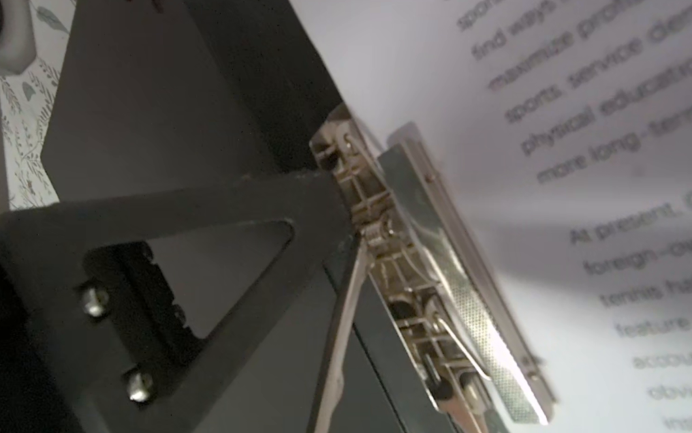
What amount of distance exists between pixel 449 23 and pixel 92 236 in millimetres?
85

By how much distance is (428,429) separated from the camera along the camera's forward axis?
140mm

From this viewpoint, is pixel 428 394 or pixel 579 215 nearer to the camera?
pixel 579 215

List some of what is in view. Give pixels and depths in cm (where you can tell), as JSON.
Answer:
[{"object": "clip lever", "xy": [334, 337]}, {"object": "metal clip", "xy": [451, 280], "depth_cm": 11.4}]

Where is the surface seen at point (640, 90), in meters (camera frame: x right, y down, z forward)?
(0.047, -0.019, 0.080)

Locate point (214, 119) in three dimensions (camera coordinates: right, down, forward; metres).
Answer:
(-0.046, -0.031, 0.154)

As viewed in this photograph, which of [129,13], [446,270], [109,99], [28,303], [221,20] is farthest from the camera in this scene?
[109,99]

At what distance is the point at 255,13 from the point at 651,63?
9.2cm

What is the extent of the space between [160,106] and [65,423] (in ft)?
0.39

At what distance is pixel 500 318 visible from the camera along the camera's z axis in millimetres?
110

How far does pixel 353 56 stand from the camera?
111 mm

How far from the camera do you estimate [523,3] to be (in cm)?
8.6

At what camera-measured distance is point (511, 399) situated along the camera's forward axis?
0.12m

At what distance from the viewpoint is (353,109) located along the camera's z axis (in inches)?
4.56

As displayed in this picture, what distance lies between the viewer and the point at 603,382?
10.1 centimetres

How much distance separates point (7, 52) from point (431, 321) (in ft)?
0.44

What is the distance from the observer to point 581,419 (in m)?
0.11

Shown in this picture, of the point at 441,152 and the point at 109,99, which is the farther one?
the point at 109,99
